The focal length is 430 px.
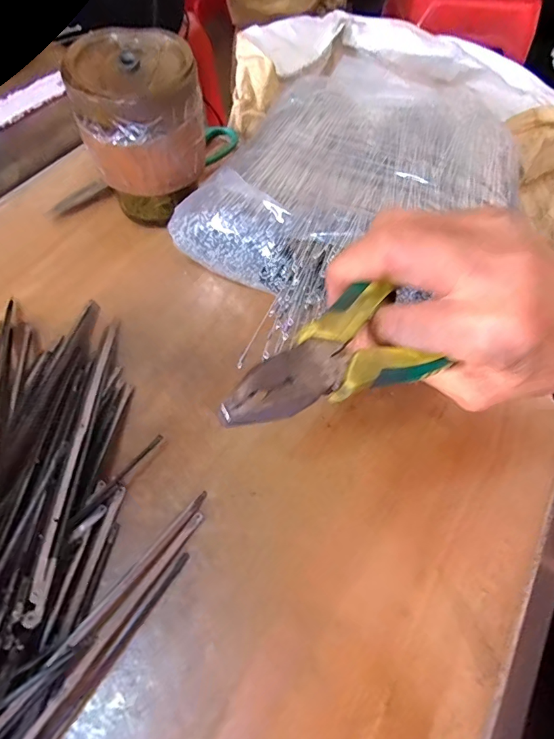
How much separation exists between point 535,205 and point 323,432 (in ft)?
1.016

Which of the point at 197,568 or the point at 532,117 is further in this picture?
the point at 532,117

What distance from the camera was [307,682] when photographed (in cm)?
20.6

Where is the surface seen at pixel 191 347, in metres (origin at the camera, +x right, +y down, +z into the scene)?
(-0.059, -0.015, 0.299)

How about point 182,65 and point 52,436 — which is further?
point 182,65

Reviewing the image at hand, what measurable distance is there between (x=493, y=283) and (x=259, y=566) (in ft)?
0.588

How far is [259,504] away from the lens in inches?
9.71

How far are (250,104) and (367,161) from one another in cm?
17.6

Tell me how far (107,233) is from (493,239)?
291 mm

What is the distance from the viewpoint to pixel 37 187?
36.9cm

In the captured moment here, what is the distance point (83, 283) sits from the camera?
0.324 m

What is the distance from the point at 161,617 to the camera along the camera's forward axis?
21.5 cm

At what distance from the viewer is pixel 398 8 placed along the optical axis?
3.580ft

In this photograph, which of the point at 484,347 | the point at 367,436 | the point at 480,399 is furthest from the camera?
the point at 367,436

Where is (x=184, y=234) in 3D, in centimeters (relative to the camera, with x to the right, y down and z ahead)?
(-6.4, -9.3, 29.3)

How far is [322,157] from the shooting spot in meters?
0.302

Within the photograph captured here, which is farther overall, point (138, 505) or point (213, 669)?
point (138, 505)

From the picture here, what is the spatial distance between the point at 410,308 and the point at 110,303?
0.227m

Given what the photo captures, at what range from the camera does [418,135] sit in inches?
12.27

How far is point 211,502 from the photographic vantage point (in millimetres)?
245

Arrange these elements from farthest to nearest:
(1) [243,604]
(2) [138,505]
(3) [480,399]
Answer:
(2) [138,505]
(1) [243,604]
(3) [480,399]

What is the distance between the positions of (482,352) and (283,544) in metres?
0.147

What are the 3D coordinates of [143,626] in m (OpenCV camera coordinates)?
(-0.067, 0.129, 0.214)
